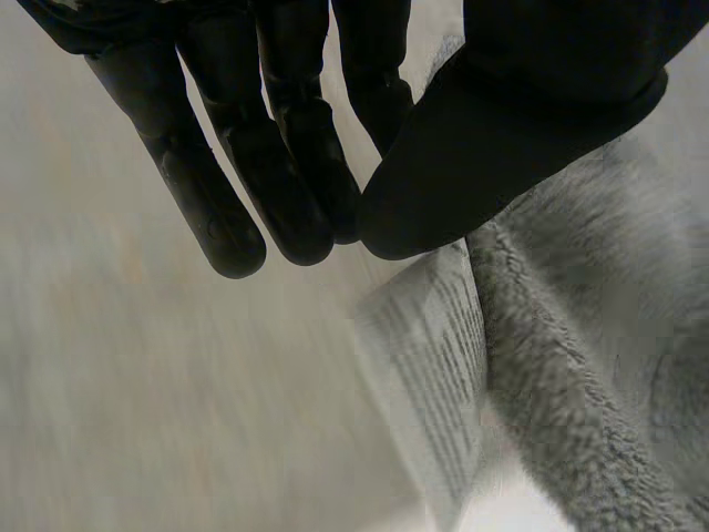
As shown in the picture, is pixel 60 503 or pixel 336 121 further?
pixel 336 121

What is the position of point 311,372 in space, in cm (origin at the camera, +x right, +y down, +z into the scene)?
(-5.9, 13.9, 58.4)

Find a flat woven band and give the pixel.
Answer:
[427,365]

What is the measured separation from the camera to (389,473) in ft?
1.920

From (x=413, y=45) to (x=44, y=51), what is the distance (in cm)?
52.5

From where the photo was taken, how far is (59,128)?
56.7cm

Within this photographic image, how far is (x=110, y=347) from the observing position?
539 millimetres

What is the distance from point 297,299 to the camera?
0.594 meters

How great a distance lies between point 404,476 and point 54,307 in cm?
50.1

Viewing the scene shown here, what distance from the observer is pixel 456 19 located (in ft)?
2.337

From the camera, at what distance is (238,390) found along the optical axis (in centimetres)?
56.2

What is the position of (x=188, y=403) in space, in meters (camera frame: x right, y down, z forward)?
(-0.211, 0.170, 0.548)

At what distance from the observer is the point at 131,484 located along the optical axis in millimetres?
522

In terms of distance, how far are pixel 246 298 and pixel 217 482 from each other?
234mm

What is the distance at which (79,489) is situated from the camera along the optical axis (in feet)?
1.675

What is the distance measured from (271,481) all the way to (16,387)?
32.8 cm
